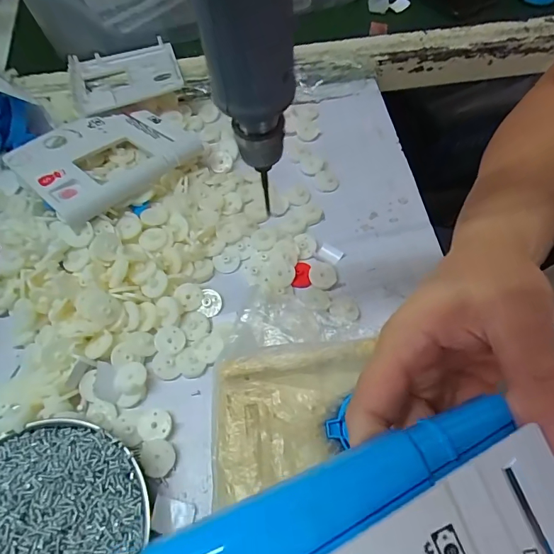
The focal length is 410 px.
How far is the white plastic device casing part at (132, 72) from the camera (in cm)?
46.1
